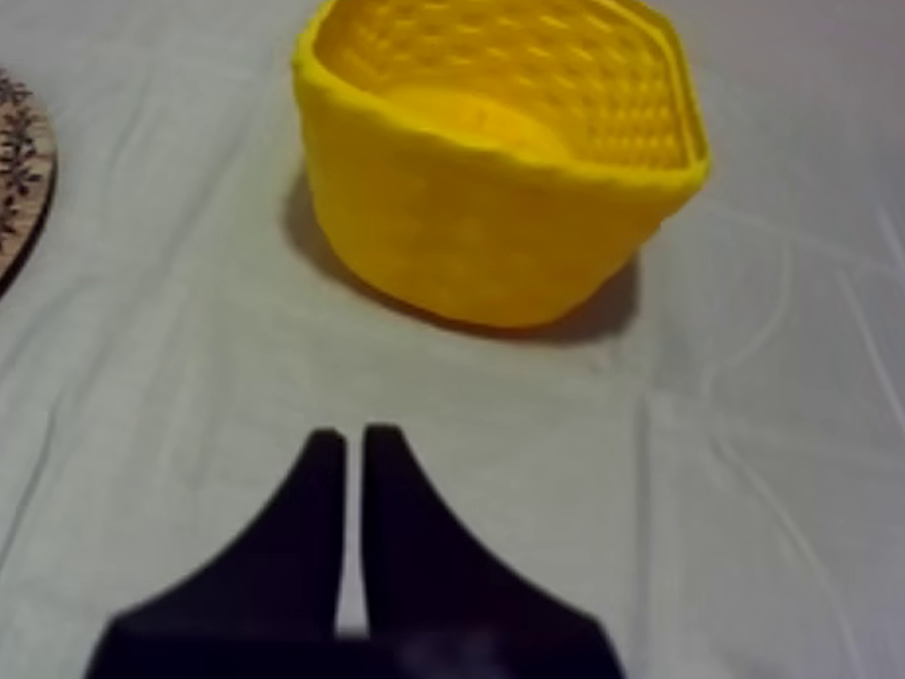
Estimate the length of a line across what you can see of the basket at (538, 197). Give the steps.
Actual size ≈ 16.0 cm
Edge pixels: (295, 49), (667, 214)
Apparent size = √((667 - 295)² + (214 - 49)²) = 407 px
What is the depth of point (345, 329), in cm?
34.0
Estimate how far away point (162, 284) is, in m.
0.338
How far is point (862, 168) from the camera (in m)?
0.547
